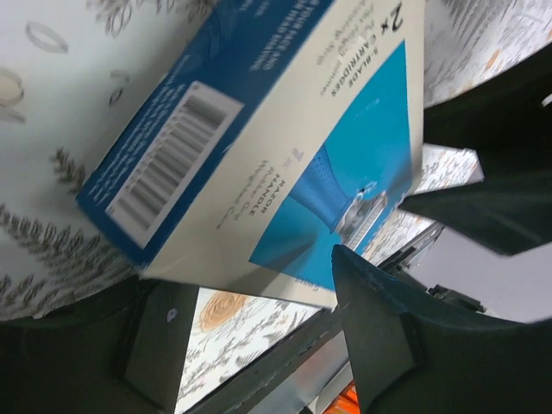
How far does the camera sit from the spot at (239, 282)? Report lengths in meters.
Looks like 0.117 m.
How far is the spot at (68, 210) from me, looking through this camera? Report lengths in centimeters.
Approximately 9.8 cm.
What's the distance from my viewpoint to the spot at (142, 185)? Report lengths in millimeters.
Approximately 87 mm.
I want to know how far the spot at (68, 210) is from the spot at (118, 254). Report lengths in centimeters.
It comes to 2.9 cm.
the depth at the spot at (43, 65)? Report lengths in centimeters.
Close to 7.5 cm.
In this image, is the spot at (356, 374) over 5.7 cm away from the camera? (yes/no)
yes
